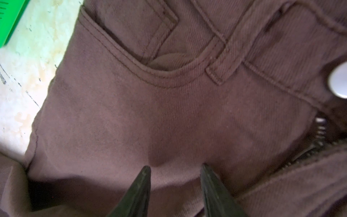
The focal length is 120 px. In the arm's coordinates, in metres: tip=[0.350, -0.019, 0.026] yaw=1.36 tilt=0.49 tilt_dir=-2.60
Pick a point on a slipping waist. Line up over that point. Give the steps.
Slipping waist: at (272, 61)
Going straight down, the gripper lands at: (177, 170)
Error right in the image ≈ 0.060 m
Error up in the image ≈ 0.079 m
Image right, in the arm's axes = (cos(yaw), sin(yaw)) = (cos(1.36), sin(1.36)) = (0.209, 0.978)
Image up, in the arm's axes = (-sin(yaw), cos(yaw)) = (-0.978, 0.209)
Move = error right × image right + error up × image up = 0.060 × (0.209, 0.978) + 0.079 × (-0.978, 0.209) = (-0.065, 0.075) m
New position = tip + move = (0.350, -0.019) + (-0.065, 0.075) = (0.285, 0.056) m
Length of the move = √((-0.065)² + 0.075²) = 0.099 m
Lined up before moving (within 0.02 m)? 0.099 ≥ 0.02, so no
